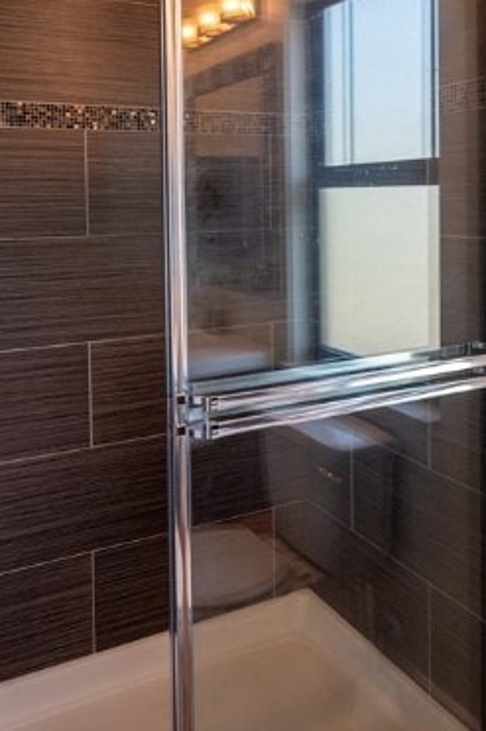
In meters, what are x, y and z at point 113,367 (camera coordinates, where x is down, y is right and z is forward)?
(0.00, -0.39, 1.95)

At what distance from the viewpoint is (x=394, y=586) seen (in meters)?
1.59

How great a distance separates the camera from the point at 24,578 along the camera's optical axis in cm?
194

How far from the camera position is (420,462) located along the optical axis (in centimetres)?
154

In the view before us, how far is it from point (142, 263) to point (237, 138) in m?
0.85

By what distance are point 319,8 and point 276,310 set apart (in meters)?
0.57

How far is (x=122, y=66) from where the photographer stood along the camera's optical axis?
1.77 m

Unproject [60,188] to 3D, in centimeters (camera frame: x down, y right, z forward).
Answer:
(-50, -51, 176)

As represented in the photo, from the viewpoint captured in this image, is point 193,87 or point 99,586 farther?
point 99,586

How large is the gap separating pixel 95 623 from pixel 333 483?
3.36ft

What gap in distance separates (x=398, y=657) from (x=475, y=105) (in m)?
1.22

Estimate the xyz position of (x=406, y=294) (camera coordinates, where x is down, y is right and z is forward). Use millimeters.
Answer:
(-158, 335, 1427)

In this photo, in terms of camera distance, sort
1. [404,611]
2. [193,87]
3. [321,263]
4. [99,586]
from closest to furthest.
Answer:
1. [193,87]
2. [321,263]
3. [404,611]
4. [99,586]

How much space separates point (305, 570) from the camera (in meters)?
1.45

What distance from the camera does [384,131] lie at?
1.32 metres

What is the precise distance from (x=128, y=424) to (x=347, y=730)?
0.91 m

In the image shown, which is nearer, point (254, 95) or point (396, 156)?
point (254, 95)

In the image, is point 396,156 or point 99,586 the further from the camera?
point 99,586

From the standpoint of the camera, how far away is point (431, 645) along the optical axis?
1.65 meters

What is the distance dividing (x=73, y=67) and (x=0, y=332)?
0.76 m

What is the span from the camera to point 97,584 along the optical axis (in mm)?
2057

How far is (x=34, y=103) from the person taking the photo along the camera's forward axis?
167cm

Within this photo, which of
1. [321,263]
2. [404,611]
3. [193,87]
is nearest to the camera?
[193,87]
